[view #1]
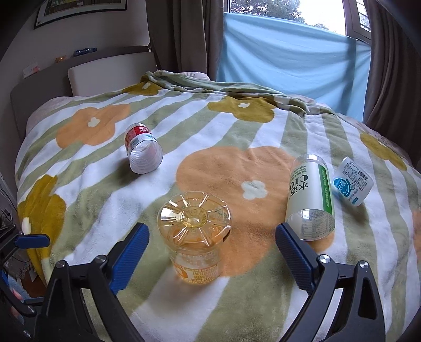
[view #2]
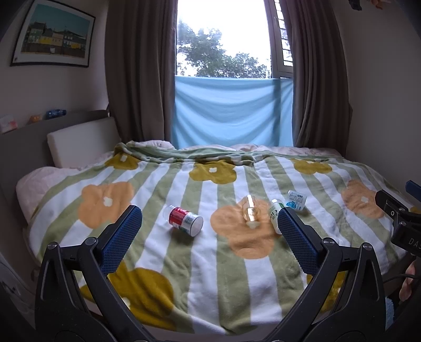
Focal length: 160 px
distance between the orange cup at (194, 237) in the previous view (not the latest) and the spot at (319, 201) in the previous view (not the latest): 5.1 inches
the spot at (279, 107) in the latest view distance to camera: 51.1 inches
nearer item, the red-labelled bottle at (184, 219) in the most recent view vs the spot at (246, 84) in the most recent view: the red-labelled bottle at (184, 219) in the most recent view
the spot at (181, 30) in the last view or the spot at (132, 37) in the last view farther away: the spot at (181, 30) in the last view
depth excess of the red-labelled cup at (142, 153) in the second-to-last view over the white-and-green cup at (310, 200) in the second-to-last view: 4.1 inches
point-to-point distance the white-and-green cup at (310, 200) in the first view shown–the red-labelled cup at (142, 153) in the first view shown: 9.9 inches
